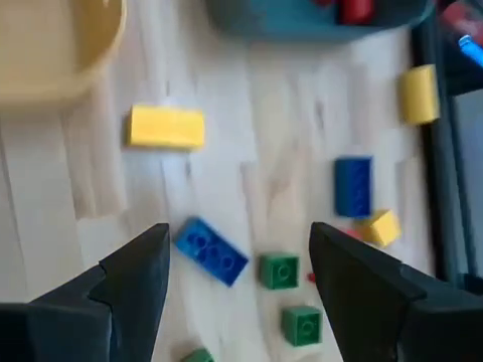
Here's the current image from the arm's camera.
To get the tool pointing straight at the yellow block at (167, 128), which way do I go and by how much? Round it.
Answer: Left 4 centimetres and up 0 centimetres
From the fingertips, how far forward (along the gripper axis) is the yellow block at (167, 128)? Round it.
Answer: About 17 centimetres
